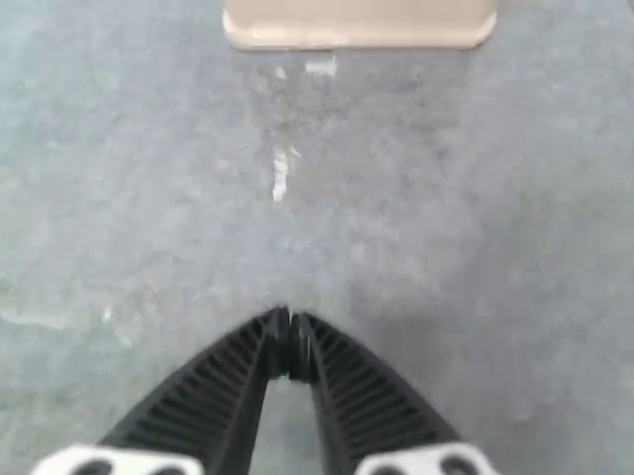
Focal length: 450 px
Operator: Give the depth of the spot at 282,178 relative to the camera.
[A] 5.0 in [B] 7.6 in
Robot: B
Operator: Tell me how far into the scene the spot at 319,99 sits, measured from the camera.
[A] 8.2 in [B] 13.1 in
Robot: A
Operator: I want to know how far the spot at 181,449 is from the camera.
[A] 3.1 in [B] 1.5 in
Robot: A
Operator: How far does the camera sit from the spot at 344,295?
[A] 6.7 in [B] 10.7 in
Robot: A
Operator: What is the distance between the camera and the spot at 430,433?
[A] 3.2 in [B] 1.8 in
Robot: A
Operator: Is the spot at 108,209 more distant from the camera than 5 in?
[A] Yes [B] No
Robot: A
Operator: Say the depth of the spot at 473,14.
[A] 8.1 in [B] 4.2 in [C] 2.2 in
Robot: A
